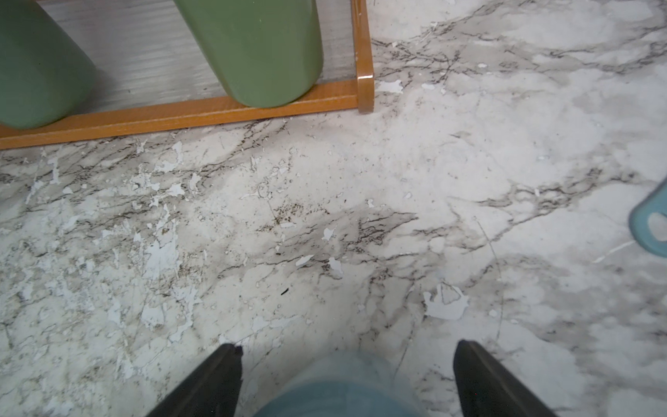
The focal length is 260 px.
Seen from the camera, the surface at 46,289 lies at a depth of 18.6 cm.
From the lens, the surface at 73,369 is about 16.6 cm away.
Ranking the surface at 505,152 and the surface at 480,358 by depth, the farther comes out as the surface at 505,152.
